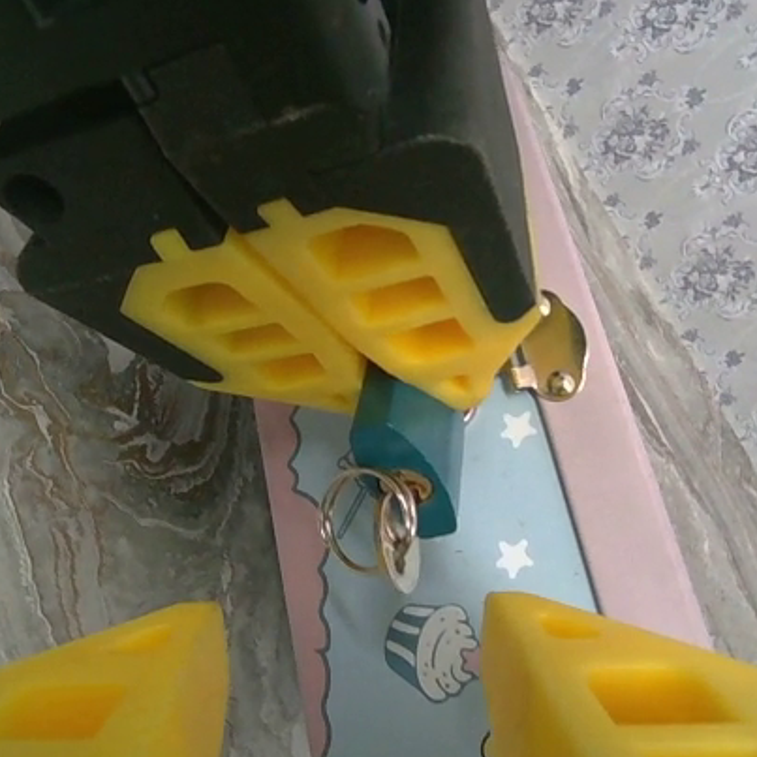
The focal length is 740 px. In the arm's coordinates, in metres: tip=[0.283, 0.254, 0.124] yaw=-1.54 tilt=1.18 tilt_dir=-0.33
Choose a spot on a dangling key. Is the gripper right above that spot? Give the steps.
Dangling key: at (399, 558)
Spot straight below the gripper: (41, 730)
Offset right in the picture ≈ 0.011 m
Offset up in the picture ≈ 0.013 m
Picture right, in the arm's axes = (cos(yaw), sin(yaw)) = (cos(-1.54), sin(-1.54)) = (0.031, -1.000)
Picture up, in the arm's axes = (-sin(yaw), cos(yaw)) = (1.000, 0.031)
Move = offset right * picture right + offset up * picture up = 0.011 * (0.031, -1.000) + 0.013 * (1.000, 0.031) = (0.013, -0.011) m
Target = tip + move = (0.283, 0.254) + (0.013, -0.011) = (0.296, 0.243) m
Length of the move = sqrt(0.013^2 + (-0.011)^2) = 0.017 m
Lined up (within 0.02 m)? 0.017 < 0.02, so yes
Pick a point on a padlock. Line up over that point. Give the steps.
Padlock: at (408, 459)
Spot straight below the gripper: (41, 730)
Offset right in the picture ≈ 0.007 m
Offset up in the picture ≈ 0.025 m
Picture right, in the arm's axes = (cos(yaw), sin(yaw)) = (cos(-1.54), sin(-1.54)) = (0.031, -1.000)
Picture up, in the arm's axes = (-sin(yaw), cos(yaw)) = (1.000, 0.031)
Move = offset right * picture right + offset up * picture up = 0.007 * (0.031, -1.000) + 0.025 * (1.000, 0.031) = (0.025, -0.006) m
Target = tip + move = (0.283, 0.254) + (0.025, -0.006) = (0.308, 0.248) m
Length of the move = sqrt(0.025^2 + (-0.006)^2) = 0.026 m
Lined up before moving (within 0.02 m)? 0.026 >= 0.02, so no
